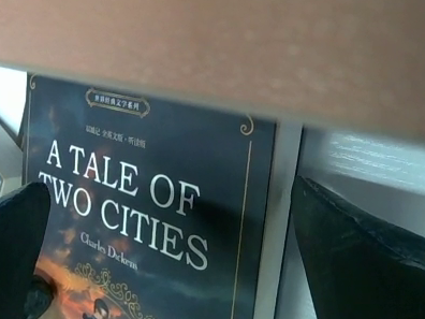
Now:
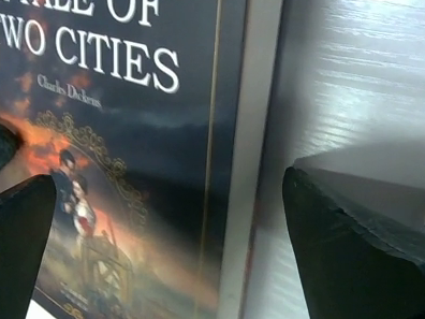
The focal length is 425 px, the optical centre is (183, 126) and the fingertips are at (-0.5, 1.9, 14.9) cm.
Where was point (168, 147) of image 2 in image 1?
[195, 314]
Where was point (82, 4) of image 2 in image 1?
[127, 186]
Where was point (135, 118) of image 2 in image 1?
[168, 285]
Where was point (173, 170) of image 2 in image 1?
out of view
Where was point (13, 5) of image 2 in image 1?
[65, 173]
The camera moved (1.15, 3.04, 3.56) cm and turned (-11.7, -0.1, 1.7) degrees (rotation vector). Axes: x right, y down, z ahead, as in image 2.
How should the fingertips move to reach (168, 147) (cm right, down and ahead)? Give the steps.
In image 1: (195, 314)
Lens distortion: small
With the camera's turn undone = (195, 314) rotated by (11.7, 0.1, -1.7) degrees = (199, 217)
Shift in y = 217 - 147 = 70 px
Pixels from centre = 217 - 126 = 91 px
Depth = (focal length · move down - pixels from centre · move ahead) / shift = (425 · 3.04 - 91 · 3.56) / 70 = (1292 - 323.96) / 70 = 968.04 / 70 = 13.8 cm
Right of the camera = (x - centre x) · depth / focal length = (168 - 183) · 13.8 / 425 = -0.5 cm
Down from the camera = (y - centre y) · depth / focal length = (147 - 126) · 13.8 / 425 = 0.7 cm
From the fingertips = (right, down, depth) - fingertips = (-0.5, 0.7, 13.8) - (-0.5, 1.9, 14.9) = (0.0, -1.2, -1.1) cm
Would closing now pinch that exact spot? maybe
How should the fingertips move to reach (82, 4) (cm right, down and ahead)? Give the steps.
In image 1: (127, 186)
Lens distortion: small
With the camera's turn undone = (127, 186) rotated by (11.7, 0.1, -1.7) degrees = (129, 100)
Shift in y = 100 - 4 = 96 px
Pixels from centre = 100 - 126 = -26 px
Depth = (focal length · move down - pixels from centre · move ahead) / shift = (425 · 3.04 - (-26) · 3.56) / 96 = (1292 - (-92.56)) / 96 = 1384.56 / 96 = 14.4 cm
Right of the camera = (x - centre x) · depth / focal length = (82 - 183) · 14.4 / 425 = -3.4 cm
Down from the camera = (y - centre y) · depth / focal length = (4 - 126) · 14.4 / 425 = -4.1 cm
From the fingertips = (right, down, depth) - fingertips = (-3.4, -4.1, 14.4) - (-0.5, 1.9, 14.9) = (-2.9, -6.0, -0.5) cm
Would closing now pinch that exact spot? no
